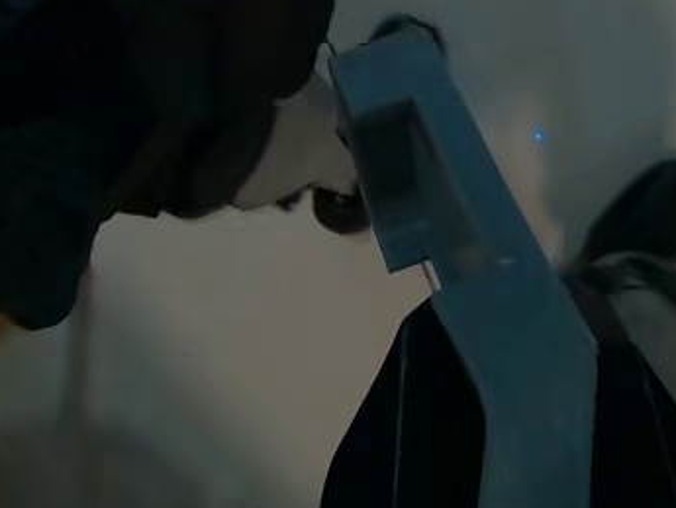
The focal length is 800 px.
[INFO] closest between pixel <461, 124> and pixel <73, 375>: pixel <461, 124>
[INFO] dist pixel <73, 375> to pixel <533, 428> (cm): 86.4
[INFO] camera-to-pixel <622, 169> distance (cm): 61.2
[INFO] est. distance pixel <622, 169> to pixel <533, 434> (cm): 58.4
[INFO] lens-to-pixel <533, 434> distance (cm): 7.3
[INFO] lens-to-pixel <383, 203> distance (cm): 13.4
